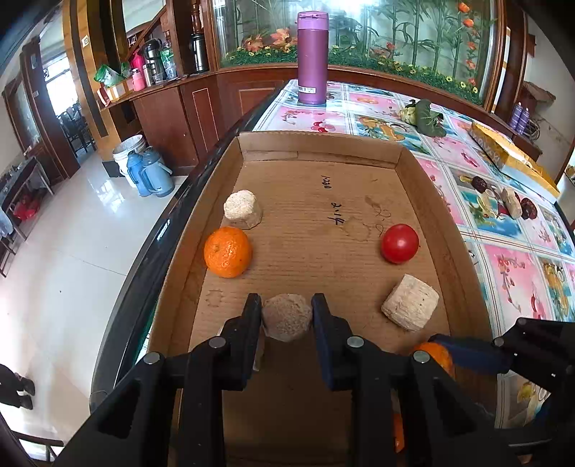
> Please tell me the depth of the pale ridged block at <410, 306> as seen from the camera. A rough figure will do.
The camera is 11 cm from the pale ridged block at <410, 306>.
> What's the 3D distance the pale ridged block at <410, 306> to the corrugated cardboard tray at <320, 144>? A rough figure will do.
Roughly 20 cm.
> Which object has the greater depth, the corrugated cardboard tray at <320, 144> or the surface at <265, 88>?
I think the surface at <265, 88>.
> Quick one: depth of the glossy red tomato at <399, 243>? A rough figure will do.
15 cm from the camera.
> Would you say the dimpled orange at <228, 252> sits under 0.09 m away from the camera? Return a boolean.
false
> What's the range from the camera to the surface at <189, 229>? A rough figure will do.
I'd estimate 15 cm.
